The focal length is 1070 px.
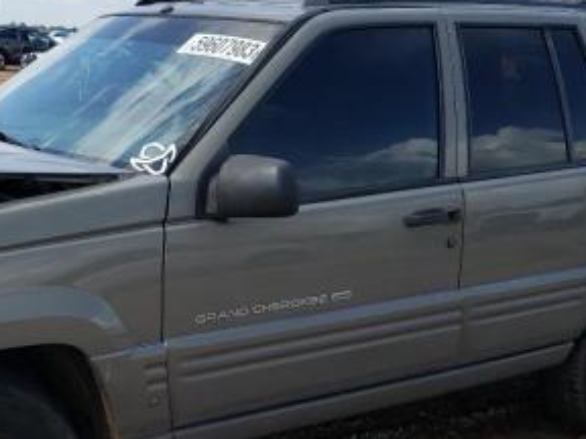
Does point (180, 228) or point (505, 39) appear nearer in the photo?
point (180, 228)

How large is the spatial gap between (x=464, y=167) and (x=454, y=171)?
6 cm

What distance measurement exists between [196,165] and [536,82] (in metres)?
1.71

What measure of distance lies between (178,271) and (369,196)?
2.68 feet

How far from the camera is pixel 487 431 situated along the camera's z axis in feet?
16.1

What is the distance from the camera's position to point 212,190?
321 centimetres

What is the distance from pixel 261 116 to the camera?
3.44 m

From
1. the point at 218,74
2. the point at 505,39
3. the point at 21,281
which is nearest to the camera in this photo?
the point at 21,281

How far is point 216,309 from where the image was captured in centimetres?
331

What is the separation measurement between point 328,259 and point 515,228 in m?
0.95

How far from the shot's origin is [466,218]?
13.1 ft

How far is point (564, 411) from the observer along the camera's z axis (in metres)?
4.82

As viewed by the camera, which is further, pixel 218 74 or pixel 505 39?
pixel 505 39

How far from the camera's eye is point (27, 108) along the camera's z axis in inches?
158

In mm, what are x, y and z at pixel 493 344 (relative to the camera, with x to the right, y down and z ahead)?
(775, 489, 4229)

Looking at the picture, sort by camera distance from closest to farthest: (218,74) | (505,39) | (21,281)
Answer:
1. (21,281)
2. (218,74)
3. (505,39)

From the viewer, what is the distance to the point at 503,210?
13.5 ft

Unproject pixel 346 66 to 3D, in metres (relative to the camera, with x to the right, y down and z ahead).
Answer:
(0.18, -0.53, 3.73)

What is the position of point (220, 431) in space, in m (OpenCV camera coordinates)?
(-0.23, 0.69, 3.45)

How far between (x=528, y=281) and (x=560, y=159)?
517 millimetres

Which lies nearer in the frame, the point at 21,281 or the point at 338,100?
the point at 21,281

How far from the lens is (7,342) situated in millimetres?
2881

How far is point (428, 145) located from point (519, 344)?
974mm
